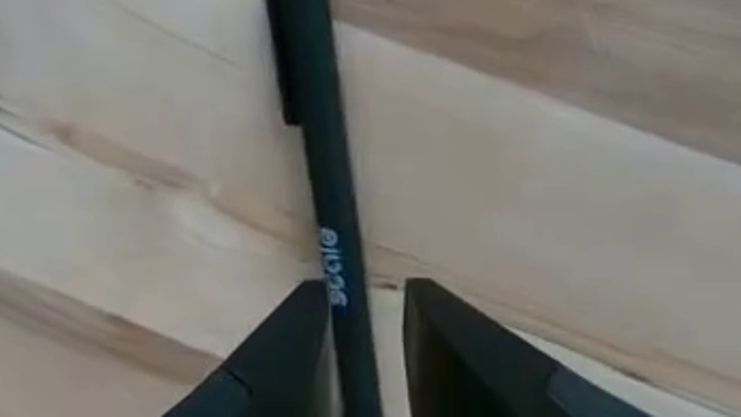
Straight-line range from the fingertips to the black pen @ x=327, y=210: 49 mm.
